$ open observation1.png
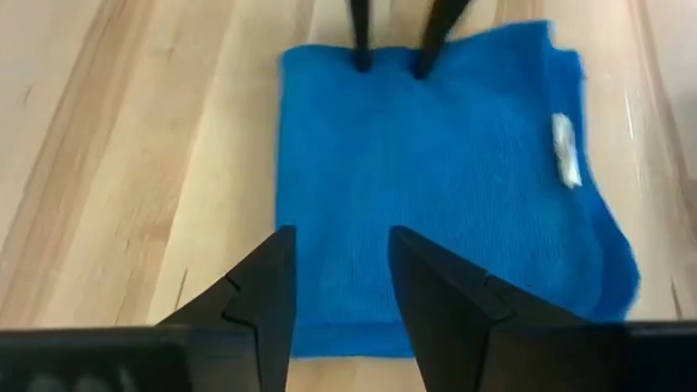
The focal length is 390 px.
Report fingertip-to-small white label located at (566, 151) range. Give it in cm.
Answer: approximately 13.5 centimetres
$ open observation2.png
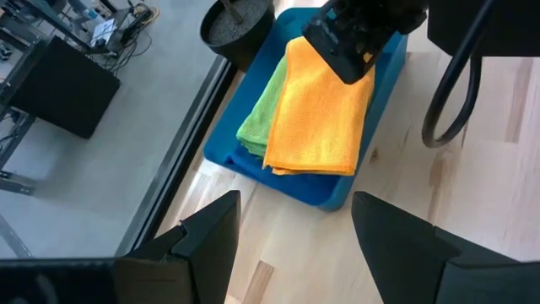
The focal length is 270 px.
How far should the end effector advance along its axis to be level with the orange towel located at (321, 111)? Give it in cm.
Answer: approximately 19.1 centimetres
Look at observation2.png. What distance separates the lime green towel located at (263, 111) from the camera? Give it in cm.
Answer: approximately 34.7 centimetres
